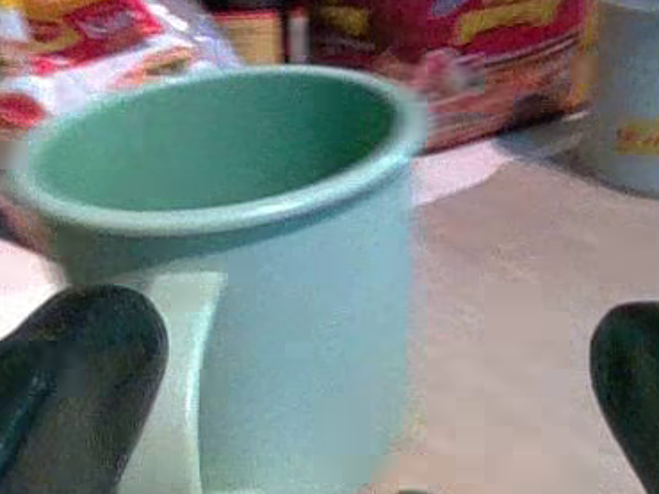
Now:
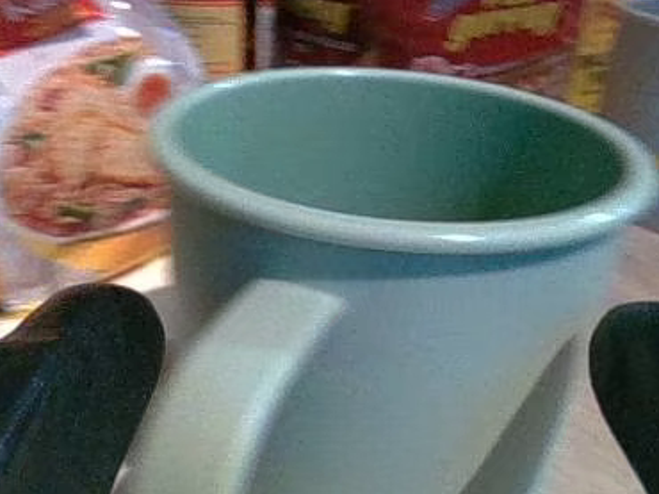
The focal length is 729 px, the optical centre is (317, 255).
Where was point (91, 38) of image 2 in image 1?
[153, 48]
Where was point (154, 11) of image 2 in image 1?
[201, 25]
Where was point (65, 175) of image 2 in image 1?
hidden
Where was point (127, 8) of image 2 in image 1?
[180, 23]
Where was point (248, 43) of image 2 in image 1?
[284, 47]
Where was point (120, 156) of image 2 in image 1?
hidden
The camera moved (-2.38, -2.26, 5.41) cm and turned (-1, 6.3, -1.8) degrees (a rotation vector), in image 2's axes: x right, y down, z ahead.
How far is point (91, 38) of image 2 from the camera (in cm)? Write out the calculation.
Match in image 1: (153, 48)
Lens distortion: small
Corrected for the turn = (153, 48) rotated by (1, -6.3, 1.8) degrees = (72, 21)
Parallax in x = 72 - 91 = -19 px
Pixels from centre = 72 - 317 = -245 px
Depth = (focal length × move right - pixels from centre × move ahead) / parallax = (729 × (-2.38) - (-245) × 5.41) / (-19) = (-1735.02 - (-1325.45)) / (-19) = -409.57 / (-19) = 21.6 cm
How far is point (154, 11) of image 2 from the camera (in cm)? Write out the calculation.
Match in image 1: (201, 25)
Lens distortion: small
Corrected for the turn = (201, 25) rotated by (1, -6.3, 1.8) degrees = (124, 0)
Parallax in x = 124 - 154 = -30 px
Pixels from centre = 124 - 317 = -193 px
Depth = (focal length × move right - pixels from centre × move ahead) / parallax = (729 × (-2.38) - (-193) × 5.41) / (-30) = (-1735.02 - (-1044.13)) / (-30) = -690.89 / (-30) = 23.0 cm
